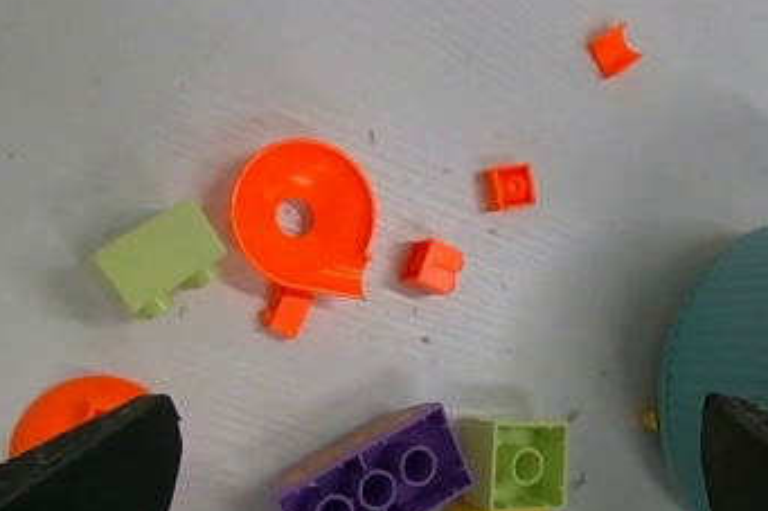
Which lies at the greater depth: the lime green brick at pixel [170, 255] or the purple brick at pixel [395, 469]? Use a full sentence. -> Between the lime green brick at pixel [170, 255] and the purple brick at pixel [395, 469], the greater distance from the camera belongs to the purple brick.
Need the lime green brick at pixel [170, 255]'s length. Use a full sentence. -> Lengthwise, the lime green brick at pixel [170, 255] comes in at around 3.0 cm.
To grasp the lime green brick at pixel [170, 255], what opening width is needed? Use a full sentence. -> A gripper closing on the lime green brick at pixel [170, 255] needs an opening of about 2.1 cm.
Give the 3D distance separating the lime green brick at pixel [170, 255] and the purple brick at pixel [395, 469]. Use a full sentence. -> The segment joining the lime green brick at pixel [170, 255] and the purple brick at pixel [395, 469] has a length of 9.9 cm.
